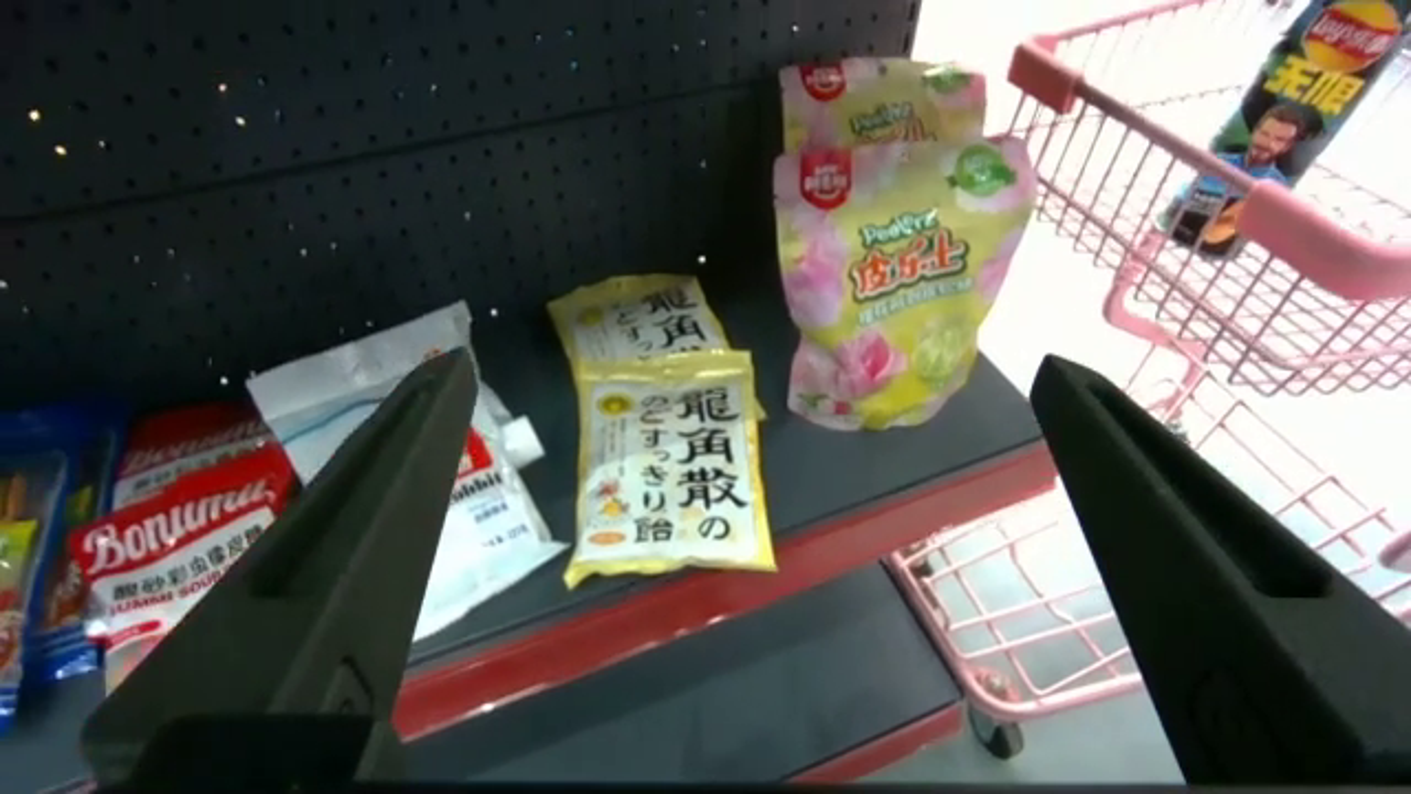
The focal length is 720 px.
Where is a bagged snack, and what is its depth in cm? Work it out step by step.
Position in the image: (860, 100)
Edge pixels: (783, 106), (983, 95)
Span in pixels = √((983 − 783)² + (106 − 95)²) = 200 px
Actual span ≈ 16.4 cm
Depth = focal length × actual span ÷ span in pixels = 720 × 16.4 ÷ 200 = 59.0 cm
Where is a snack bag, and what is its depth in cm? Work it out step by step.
Position in the image: (673, 514)
Edge pixels: (580, 474), (756, 459)
Span in pixels = √((756 − 580)² + (474 − 459)²) = 177 px
Actual span ≈ 12.0 cm
Depth = focal length × actual span ÷ span in pixels = 720 × 12.0 ÷ 177 = 48.8 cm
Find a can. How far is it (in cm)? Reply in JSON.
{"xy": [1334, 51], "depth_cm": 46.3}
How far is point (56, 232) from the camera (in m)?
0.46
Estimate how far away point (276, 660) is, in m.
0.07
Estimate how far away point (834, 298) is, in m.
0.48
